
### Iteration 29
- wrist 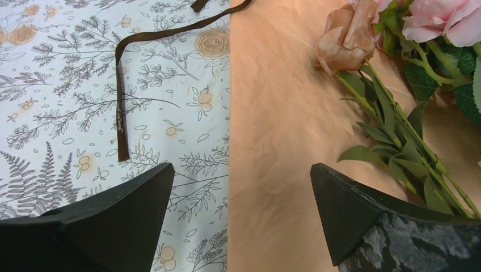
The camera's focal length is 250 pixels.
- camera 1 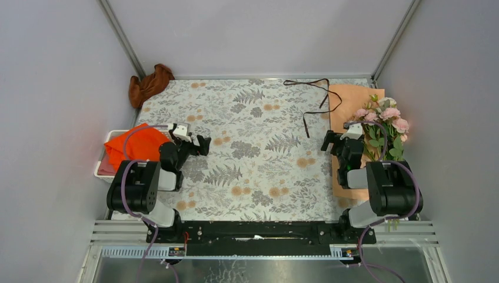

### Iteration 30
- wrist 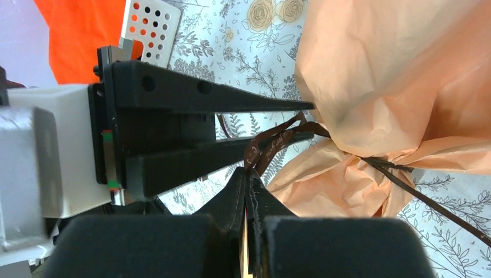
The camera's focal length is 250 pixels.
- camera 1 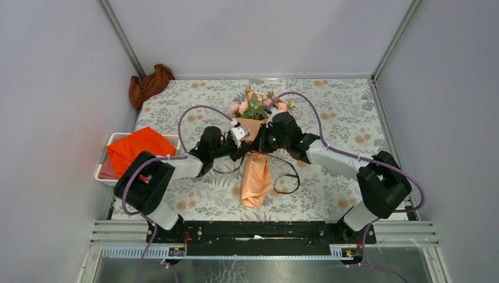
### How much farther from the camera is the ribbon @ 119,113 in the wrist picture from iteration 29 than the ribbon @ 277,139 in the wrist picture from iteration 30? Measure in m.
0.061 metres

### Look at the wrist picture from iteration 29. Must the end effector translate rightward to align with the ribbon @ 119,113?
no

